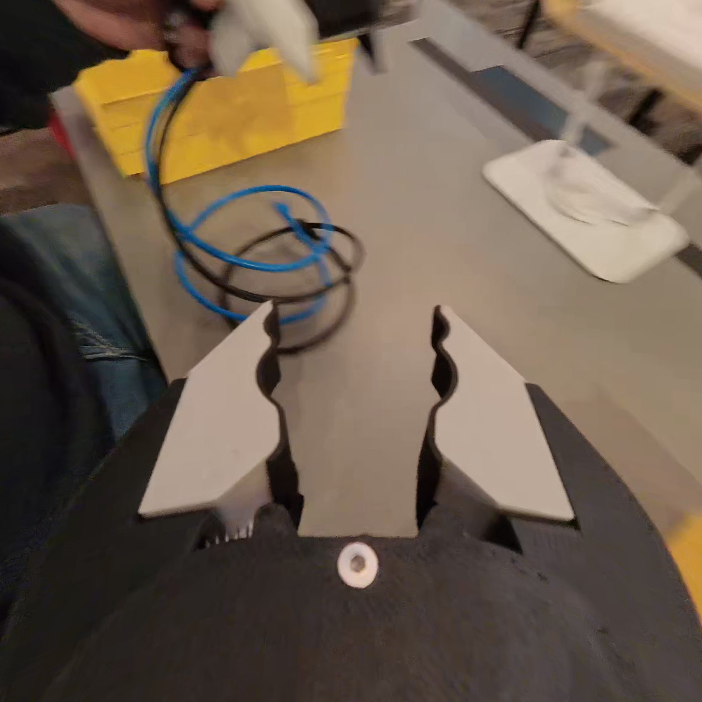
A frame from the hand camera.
Prompt: which is deeper the point at x=331, y=242 or the point at x=96, y=633
Answer in a sentence.
Response: Between the point at x=331, y=242 and the point at x=96, y=633, the more distant from the lens is the point at x=331, y=242.

Prompt: quick q: the point at x=8, y=169 under 320 centimetres from the cam? Yes or no?
Response: yes

Prompt: Distance of the point at x=337, y=485 relative to the point at x=331, y=242 (centimeters)? A rough figure will do. Answer in a sentence.
Response: A string stretched from the point at x=331, y=242 to the point at x=337, y=485 would measure 25 centimetres.

Prompt: What distance separates the point at x=96, y=275 from the camera (centimeters)? A rough figure will do. Answer in a sentence.
Response: The z-distance from the camera to the point at x=96, y=275 is 35 centimetres.

Prompt: Please verify whether the lens is less than 48 centimetres from the point at x=337, y=485. Yes or no?
Response: yes

Prompt: How far away does the point at x=268, y=468 sit from the point where this was shot (centimeters)? A rough figure will do. Answer in a sentence.
Response: Seen from the camera, the point at x=268, y=468 lies at a depth of 7 centimetres.

Prompt: Give me the direct distance from the point at x=96, y=275 to the point at x=96, y=633. (Unit: centimeters) A rough figure will do. Answer in a sentence.
Response: The Euclidean distance from the point at x=96, y=275 to the point at x=96, y=633 measures 40 centimetres.

Prompt: What depth does the camera see the point at x=339, y=79 at (centimeters)? A rough figure will do. Answer in a sentence.
Response: The point at x=339, y=79 sits 39 centimetres from the camera.

